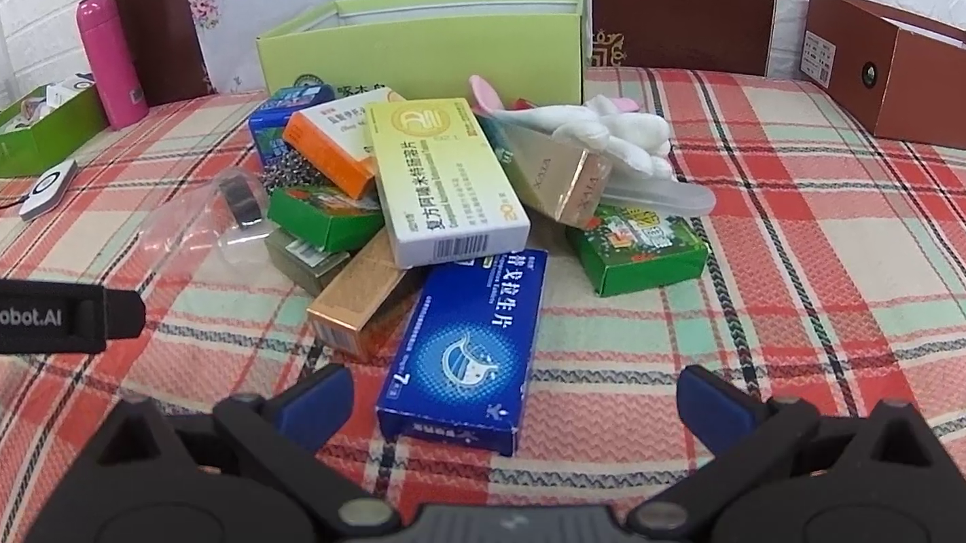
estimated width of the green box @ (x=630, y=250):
6.5 centimetres
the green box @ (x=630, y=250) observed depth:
25.4 centimetres
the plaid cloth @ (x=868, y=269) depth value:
25.9 centimetres
